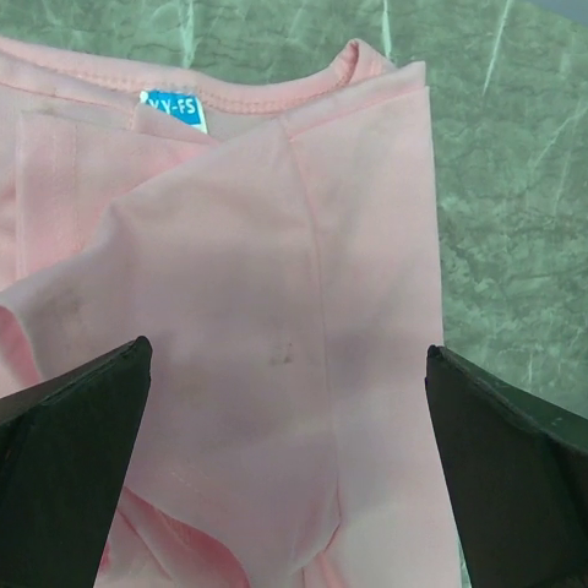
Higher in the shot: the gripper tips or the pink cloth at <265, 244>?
The pink cloth at <265, 244>
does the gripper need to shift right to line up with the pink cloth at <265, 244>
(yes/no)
No
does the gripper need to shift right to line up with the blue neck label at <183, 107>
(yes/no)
No
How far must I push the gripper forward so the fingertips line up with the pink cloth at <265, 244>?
6.4 cm
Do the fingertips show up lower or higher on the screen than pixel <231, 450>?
Higher
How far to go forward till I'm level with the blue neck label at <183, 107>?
9.8 cm
